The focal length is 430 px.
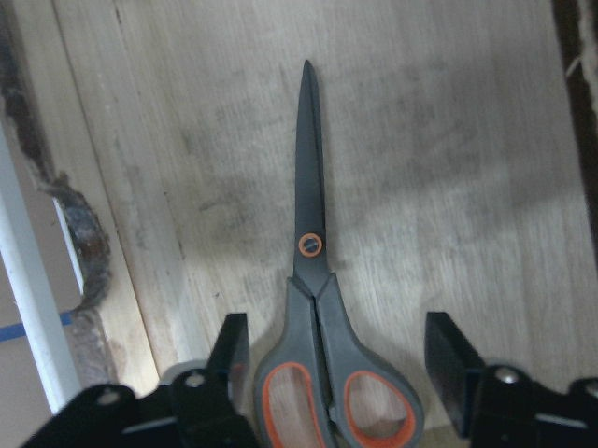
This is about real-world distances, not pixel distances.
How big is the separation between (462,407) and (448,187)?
117 mm

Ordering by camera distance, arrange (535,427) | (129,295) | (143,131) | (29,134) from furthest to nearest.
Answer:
1. (143,131)
2. (129,295)
3. (29,134)
4. (535,427)

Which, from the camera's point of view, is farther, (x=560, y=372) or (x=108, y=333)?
(x=560, y=372)

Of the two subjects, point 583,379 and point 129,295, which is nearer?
point 583,379

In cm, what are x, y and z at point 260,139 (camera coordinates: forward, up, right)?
(19.7, 3.8, -2.0)

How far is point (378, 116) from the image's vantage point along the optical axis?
0.20 meters

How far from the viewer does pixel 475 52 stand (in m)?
0.19

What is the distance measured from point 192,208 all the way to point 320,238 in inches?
2.35

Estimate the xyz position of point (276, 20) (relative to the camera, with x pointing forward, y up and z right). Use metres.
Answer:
(0.196, 0.092, -0.012)

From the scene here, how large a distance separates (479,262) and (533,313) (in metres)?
0.04

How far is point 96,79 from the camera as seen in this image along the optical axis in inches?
6.70

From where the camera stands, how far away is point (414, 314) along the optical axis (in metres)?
0.20

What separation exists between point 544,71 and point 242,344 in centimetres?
17.5

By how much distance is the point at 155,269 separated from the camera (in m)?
0.18

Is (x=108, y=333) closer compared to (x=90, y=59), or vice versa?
(x=108, y=333)

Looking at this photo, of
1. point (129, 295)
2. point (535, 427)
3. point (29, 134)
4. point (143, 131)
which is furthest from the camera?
point (143, 131)

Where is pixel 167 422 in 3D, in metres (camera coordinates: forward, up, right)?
(0.094, -0.044, -0.030)

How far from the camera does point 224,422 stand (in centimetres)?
8.6

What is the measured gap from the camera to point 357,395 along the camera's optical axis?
0.681ft

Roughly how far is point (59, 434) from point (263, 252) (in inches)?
4.85

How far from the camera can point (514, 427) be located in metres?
0.08

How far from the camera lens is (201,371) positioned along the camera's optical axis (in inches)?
4.15
